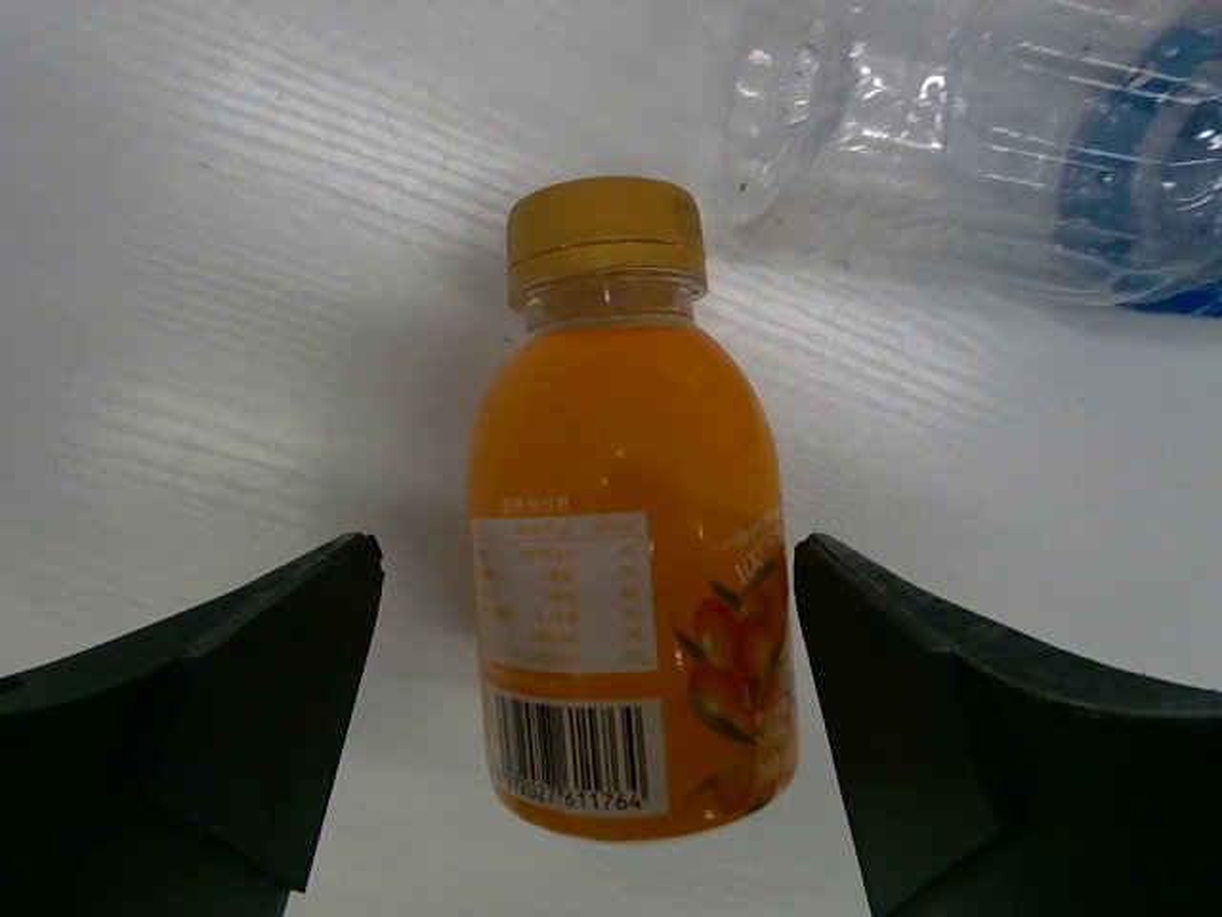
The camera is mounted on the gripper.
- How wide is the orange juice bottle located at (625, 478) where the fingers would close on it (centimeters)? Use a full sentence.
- The real width of the orange juice bottle located at (625, 478) is roughly 5.6 cm.
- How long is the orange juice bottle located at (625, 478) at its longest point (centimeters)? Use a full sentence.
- In real life, the orange juice bottle located at (625, 478) is about 11.4 cm long.
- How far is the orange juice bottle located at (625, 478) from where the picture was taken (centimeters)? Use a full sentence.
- Seen from the camera, the orange juice bottle located at (625, 478) lies at a depth of 12.3 cm.
